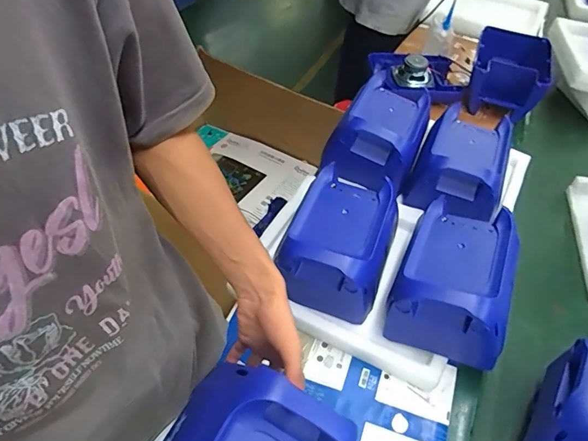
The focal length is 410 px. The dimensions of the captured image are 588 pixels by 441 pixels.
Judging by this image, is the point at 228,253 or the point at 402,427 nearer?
the point at 228,253

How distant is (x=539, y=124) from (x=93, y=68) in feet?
3.842

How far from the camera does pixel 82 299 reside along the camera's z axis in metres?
0.347

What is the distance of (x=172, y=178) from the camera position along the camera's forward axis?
42.9 centimetres

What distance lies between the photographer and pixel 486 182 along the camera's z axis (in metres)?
0.678

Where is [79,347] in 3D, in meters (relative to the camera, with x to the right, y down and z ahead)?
(-0.183, 0.110, 0.363)

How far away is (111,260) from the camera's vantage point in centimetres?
35.2

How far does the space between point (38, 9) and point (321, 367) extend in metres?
0.531

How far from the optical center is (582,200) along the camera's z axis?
0.802 meters

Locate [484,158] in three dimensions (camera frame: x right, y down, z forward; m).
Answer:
(0.344, -0.110, 0.725)

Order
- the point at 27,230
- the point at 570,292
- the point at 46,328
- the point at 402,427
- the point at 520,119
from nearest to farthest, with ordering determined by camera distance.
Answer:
the point at 27,230 < the point at 46,328 < the point at 402,427 < the point at 570,292 < the point at 520,119

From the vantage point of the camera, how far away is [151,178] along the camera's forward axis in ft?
1.429

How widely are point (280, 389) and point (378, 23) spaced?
1.291 m

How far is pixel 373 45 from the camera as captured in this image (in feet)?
4.632

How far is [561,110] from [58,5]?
1205 mm

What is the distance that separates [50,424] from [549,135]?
1.239 m

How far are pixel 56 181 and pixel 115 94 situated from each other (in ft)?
0.251

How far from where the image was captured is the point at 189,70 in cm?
39.3

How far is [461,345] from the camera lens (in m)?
0.537

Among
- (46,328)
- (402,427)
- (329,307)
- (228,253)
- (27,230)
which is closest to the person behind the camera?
(27,230)

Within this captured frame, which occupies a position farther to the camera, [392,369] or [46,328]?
[392,369]

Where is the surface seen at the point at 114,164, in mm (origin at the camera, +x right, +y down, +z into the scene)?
(-146, -45, 355)

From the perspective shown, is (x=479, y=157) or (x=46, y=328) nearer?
(x=46, y=328)
